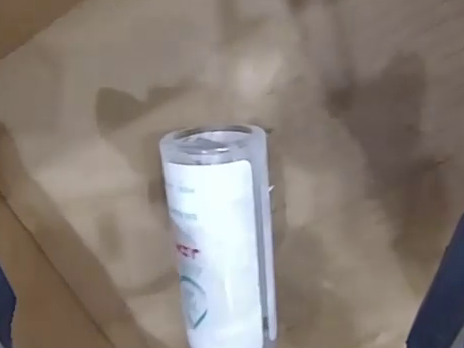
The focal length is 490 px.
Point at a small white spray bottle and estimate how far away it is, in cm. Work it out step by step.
Position in the image: (219, 262)
Endpoints: (180, 284), (274, 276)
Span in pixels = sqrt((274 - 180)^2 + (284 - 276)^2) = 94 px
Actual span: about 3.7 cm
Distance from the camera = focal length * actual span / span in pixels = 490 * 3.7 / 94 = 19.3 cm
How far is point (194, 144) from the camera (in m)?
0.181
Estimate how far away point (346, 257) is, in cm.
22.3
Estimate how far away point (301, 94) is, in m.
0.202
